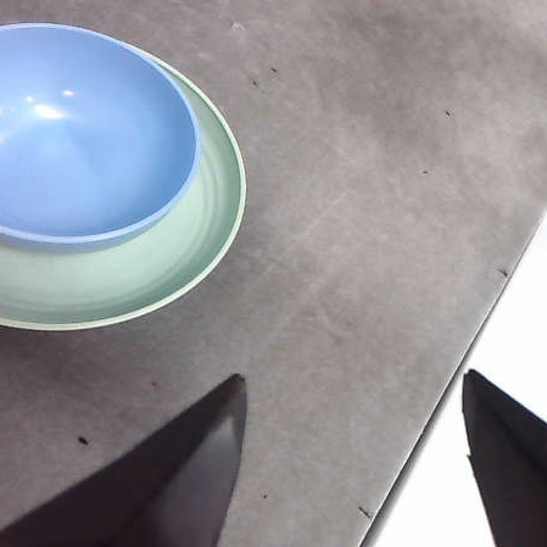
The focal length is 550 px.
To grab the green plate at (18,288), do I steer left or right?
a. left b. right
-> a. left
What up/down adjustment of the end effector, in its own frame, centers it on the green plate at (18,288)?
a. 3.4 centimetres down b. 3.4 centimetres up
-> a. 3.4 centimetres down
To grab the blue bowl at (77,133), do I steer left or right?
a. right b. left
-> b. left
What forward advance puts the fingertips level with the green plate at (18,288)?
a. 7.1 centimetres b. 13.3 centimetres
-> b. 13.3 centimetres
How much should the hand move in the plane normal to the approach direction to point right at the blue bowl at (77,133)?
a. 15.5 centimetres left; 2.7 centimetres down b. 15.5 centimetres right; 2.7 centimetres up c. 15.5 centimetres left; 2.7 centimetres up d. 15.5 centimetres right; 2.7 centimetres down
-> c. 15.5 centimetres left; 2.7 centimetres up
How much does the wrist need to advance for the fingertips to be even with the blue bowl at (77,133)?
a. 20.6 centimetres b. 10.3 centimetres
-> a. 20.6 centimetres
